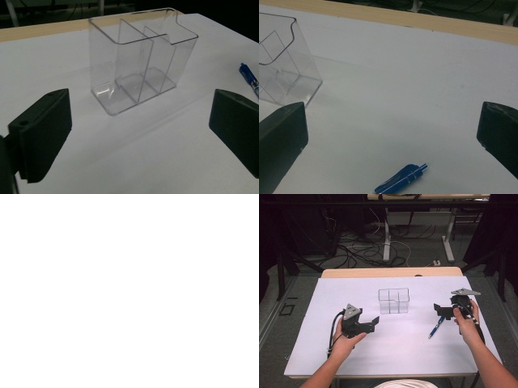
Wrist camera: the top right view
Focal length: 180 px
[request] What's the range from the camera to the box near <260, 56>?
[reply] 19.2cm.
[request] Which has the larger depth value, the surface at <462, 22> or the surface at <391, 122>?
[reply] The surface at <462, 22>.
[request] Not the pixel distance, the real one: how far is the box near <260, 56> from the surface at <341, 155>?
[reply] 14.8cm.
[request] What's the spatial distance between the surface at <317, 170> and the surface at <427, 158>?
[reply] 12.0cm.
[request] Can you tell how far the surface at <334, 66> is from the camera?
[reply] 28.0cm.
